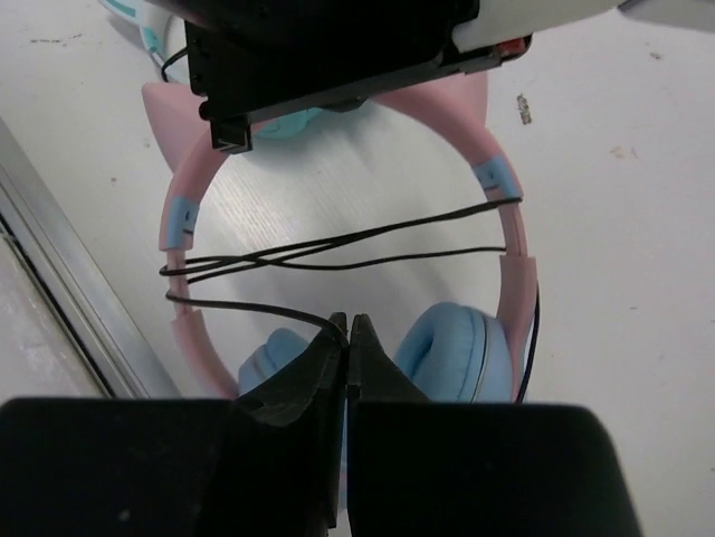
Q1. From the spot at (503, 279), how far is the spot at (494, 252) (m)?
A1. Roughly 0.16 meters.

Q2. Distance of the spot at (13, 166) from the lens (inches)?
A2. Roughly 14 inches.

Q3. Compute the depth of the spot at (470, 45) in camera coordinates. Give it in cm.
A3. Roughly 10 centimeters.

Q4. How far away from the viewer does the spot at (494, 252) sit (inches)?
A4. Roughly 15 inches.

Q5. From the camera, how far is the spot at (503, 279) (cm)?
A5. Roughly 22 centimeters.

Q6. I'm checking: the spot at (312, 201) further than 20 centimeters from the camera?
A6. Yes.

